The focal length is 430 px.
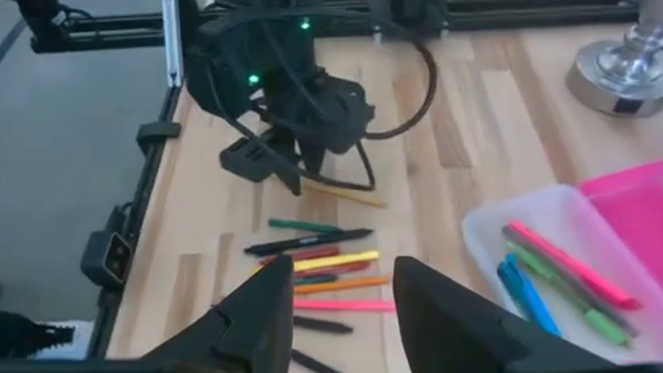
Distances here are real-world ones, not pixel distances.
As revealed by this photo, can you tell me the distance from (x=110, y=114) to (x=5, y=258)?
2.420 ft

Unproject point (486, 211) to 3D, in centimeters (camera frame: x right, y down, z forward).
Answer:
(17.4, 2.9, 49.7)

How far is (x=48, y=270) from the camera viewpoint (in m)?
1.384

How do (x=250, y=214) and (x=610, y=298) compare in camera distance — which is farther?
(x=250, y=214)

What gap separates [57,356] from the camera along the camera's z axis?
3.536ft

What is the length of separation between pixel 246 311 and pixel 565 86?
2.225ft

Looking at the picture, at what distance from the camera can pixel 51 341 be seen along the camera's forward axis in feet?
3.609

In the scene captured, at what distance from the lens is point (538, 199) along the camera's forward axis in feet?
1.609

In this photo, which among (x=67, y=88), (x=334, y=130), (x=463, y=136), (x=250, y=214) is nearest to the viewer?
(x=334, y=130)

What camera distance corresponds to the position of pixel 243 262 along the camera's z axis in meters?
0.469

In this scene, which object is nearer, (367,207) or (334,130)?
(334,130)

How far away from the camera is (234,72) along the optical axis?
326 mm

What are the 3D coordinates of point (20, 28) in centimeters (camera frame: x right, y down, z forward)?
(-175.3, -89.2, 232.9)

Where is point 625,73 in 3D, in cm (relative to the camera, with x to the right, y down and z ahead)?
(38.1, -14.6, 58.5)

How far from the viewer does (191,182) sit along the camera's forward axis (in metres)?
0.540

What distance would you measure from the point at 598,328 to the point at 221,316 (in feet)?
1.471

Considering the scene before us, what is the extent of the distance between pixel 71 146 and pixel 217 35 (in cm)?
175.3

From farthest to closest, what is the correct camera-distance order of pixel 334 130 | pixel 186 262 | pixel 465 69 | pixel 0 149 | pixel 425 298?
pixel 0 149
pixel 465 69
pixel 186 262
pixel 334 130
pixel 425 298

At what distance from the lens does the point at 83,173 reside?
1.654 m

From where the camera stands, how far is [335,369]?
0.399 metres

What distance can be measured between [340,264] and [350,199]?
0.297 ft

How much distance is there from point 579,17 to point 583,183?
0.367m

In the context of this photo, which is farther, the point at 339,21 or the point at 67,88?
the point at 67,88
